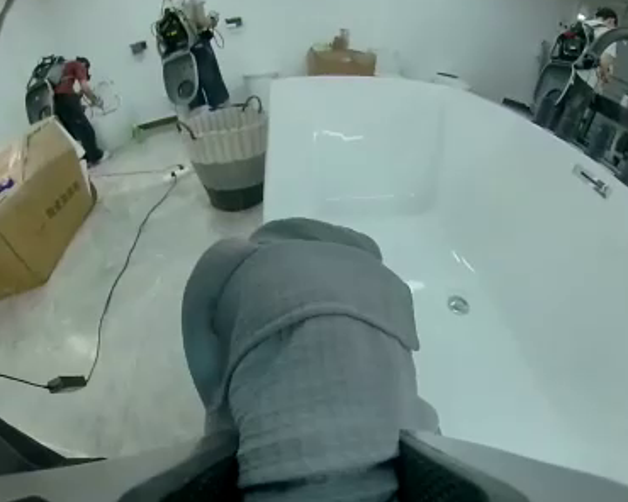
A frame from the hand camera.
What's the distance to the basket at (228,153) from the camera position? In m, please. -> about 1.026m
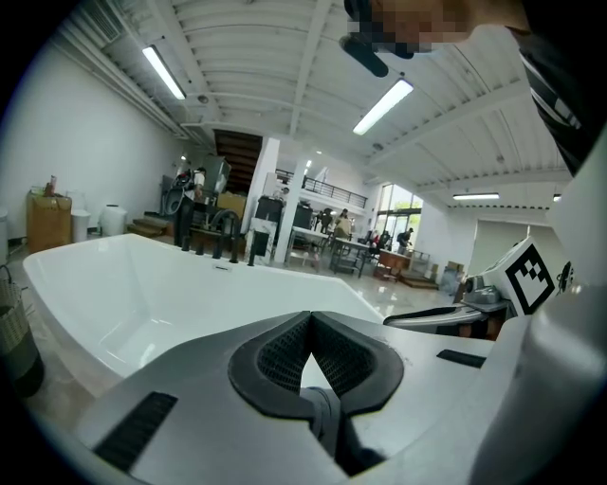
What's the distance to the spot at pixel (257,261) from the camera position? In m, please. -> about 2.461m
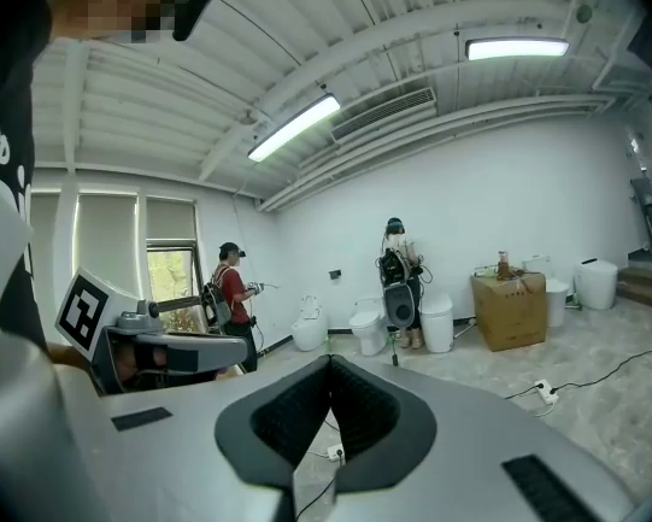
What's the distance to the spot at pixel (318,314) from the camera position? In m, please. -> about 2.762m
